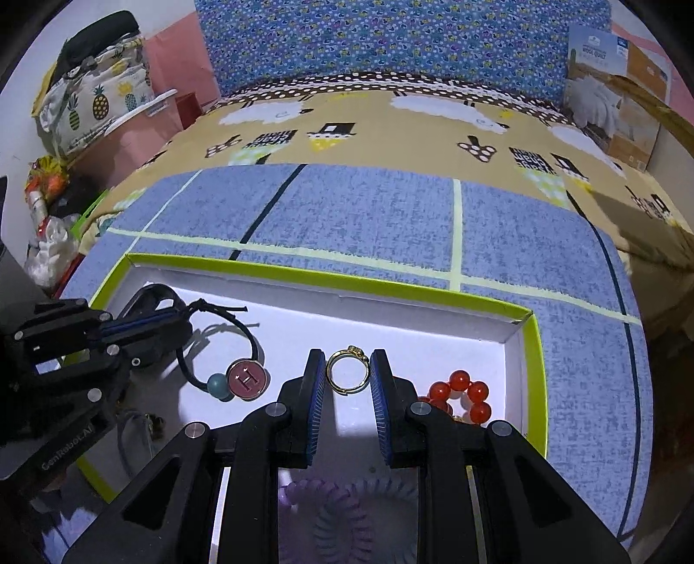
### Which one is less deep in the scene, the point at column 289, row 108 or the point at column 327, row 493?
the point at column 327, row 493

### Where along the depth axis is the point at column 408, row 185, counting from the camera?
215 mm

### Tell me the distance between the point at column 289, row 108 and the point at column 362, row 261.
731 mm

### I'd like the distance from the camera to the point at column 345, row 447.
106 mm

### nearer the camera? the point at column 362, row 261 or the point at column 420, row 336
the point at column 420, row 336

